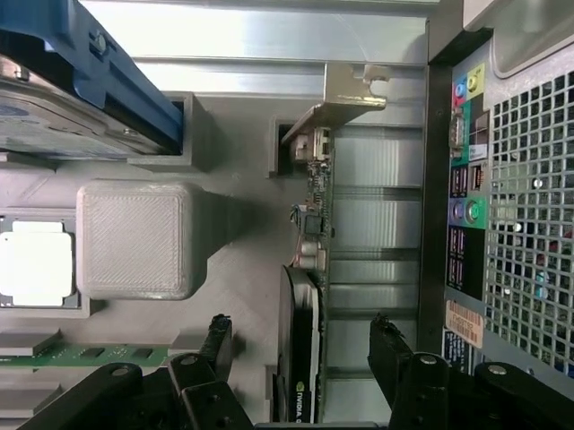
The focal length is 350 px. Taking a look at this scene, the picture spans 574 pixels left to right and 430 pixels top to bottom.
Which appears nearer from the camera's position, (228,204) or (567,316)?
(567,316)

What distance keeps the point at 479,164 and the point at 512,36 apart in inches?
2.44

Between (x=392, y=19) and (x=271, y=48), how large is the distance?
0.080 m

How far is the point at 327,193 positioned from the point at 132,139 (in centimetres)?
8.4

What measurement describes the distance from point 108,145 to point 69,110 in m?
0.058

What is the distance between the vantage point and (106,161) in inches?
8.44

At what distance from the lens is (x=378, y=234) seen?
23.1cm

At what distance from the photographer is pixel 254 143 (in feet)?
0.724

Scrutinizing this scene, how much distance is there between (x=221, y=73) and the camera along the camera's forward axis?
0.735 feet

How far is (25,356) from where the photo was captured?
0.200 metres

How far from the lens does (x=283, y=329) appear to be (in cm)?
17.3

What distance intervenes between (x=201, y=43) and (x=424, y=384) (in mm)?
223

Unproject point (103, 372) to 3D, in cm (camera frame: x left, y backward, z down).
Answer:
(4.8, -9.2, 4.0)

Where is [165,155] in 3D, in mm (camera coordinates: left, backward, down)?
(63, -183, -33)

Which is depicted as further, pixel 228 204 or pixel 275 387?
pixel 228 204

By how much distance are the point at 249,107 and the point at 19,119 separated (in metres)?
0.130

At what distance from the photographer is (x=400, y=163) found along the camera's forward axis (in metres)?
0.229

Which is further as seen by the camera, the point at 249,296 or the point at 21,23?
the point at 249,296

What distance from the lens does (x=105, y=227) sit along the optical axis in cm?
8.1

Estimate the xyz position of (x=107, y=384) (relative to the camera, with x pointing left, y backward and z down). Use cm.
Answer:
(4.4, -8.6, 4.1)

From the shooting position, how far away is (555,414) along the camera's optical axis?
0.250 feet

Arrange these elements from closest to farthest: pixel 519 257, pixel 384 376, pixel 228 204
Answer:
pixel 384 376 → pixel 519 257 → pixel 228 204

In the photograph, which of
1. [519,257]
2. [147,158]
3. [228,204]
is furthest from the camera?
[228,204]
